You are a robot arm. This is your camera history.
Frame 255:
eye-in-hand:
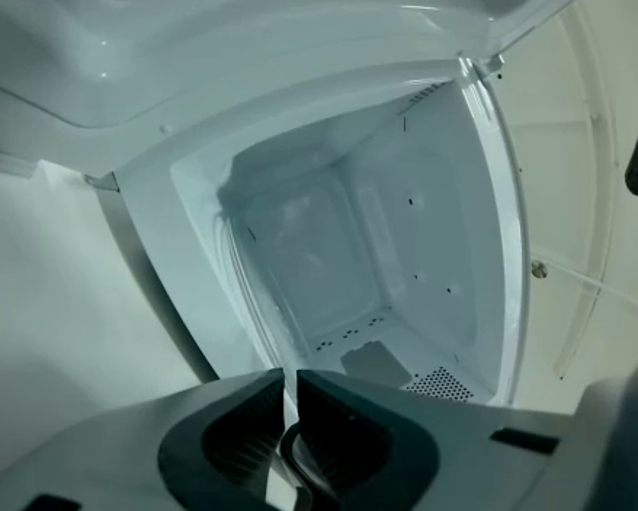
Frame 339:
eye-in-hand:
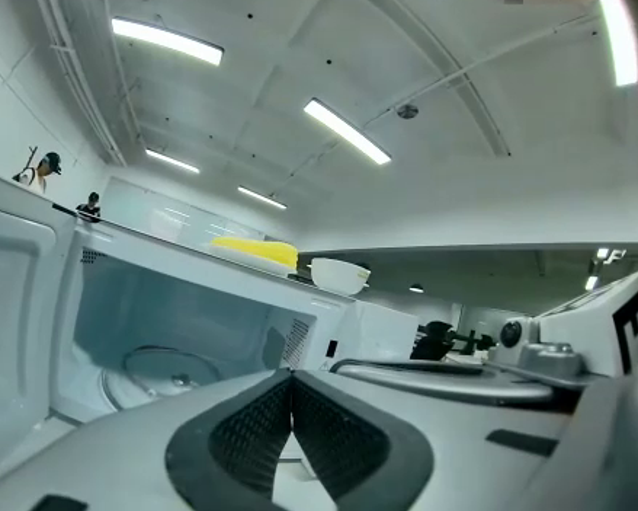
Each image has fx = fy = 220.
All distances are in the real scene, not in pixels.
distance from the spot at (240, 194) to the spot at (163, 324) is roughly four hundred seventy-eight centimetres
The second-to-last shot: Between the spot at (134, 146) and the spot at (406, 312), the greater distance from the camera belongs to the spot at (406, 312).
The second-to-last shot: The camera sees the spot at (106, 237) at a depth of eight centimetres.
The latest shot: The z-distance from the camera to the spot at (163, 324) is thirty-seven centimetres.
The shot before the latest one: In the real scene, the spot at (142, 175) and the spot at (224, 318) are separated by eight centimetres, point to point.
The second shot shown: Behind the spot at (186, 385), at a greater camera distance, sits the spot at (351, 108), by two hundred twenty-three centimetres.
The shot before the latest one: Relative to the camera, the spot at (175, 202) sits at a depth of eight centimetres.
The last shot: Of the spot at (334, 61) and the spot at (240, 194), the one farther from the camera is the spot at (240, 194).
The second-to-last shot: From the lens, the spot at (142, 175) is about seven centimetres away.
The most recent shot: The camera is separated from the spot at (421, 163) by three hundred eight centimetres.
